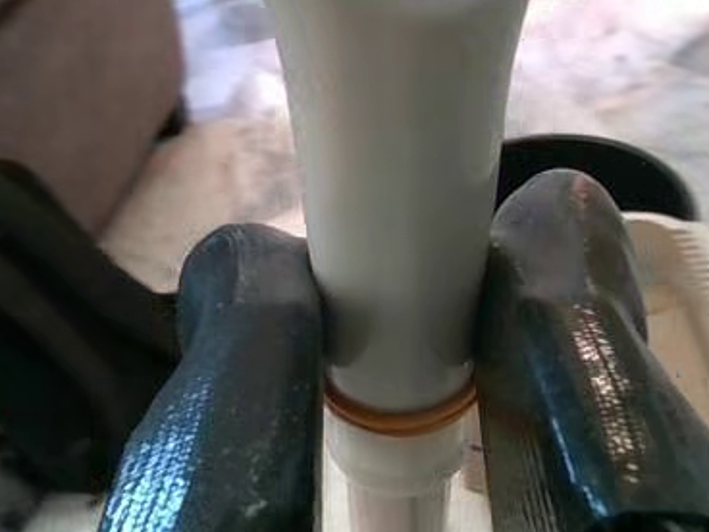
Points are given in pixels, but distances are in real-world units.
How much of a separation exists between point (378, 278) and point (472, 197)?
14 mm

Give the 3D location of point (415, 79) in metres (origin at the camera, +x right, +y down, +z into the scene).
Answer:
(0.005, -0.016, 0.066)

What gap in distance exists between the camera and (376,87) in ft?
0.221

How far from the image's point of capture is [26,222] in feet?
3.019

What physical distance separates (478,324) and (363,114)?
0.033m

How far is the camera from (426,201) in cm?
7.7

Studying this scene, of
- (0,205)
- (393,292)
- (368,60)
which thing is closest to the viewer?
(368,60)

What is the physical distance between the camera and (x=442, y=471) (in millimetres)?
119

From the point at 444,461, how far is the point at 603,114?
4.094ft

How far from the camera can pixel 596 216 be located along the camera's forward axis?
0.318 feet

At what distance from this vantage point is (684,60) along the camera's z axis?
4.331 ft

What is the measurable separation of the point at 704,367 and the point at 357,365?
544 mm

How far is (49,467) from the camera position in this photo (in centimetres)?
93.1

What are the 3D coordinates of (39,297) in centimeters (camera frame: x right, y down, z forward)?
(-36.8, 3.6, 90.7)

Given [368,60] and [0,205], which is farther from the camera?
[0,205]

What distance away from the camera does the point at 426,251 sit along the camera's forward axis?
82 millimetres

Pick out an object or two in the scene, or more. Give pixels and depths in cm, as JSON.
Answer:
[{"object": "white broom handle", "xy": [393, 145], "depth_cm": 7.2}]

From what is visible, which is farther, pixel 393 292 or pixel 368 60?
pixel 393 292
